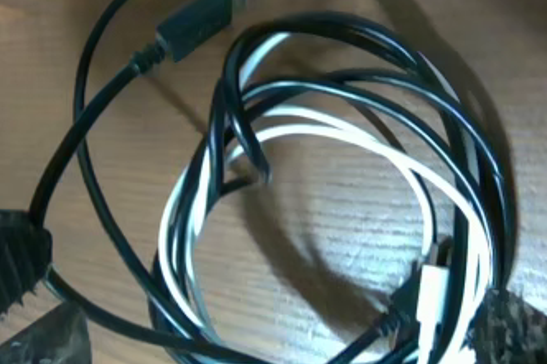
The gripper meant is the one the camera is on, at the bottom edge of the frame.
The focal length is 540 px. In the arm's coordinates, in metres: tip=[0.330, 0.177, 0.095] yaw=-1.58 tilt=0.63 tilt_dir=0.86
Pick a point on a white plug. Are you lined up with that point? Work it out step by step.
White plug: pixel (430, 298)
Going straight down, the gripper lands at: (416, 251)
Error right in the image ≈ 0.010 m
Error up in the image ≈ -0.010 m
Image right, in the arm's axes = (cos(yaw), sin(yaw)) = (cos(-1.58), sin(-1.58)) = (-0.009, -1.000)
Image up, in the arm's axes = (-sin(yaw), cos(yaw)) = (1.000, -0.009)
Move = error right * image right + error up * image up = 0.010 * (-0.009, -1.000) + (-0.010) * (1.000, -0.009) = (-0.010, -0.010) m
New position = tip + move = (0.330, 0.177) + (-0.010, -0.010) = (0.320, 0.167) m
Distance to move = sqrt((-0.010)^2 + (-0.010)^2) = 0.014 m
Lined up (within 0.02 m)? 0.014 < 0.02, so yes
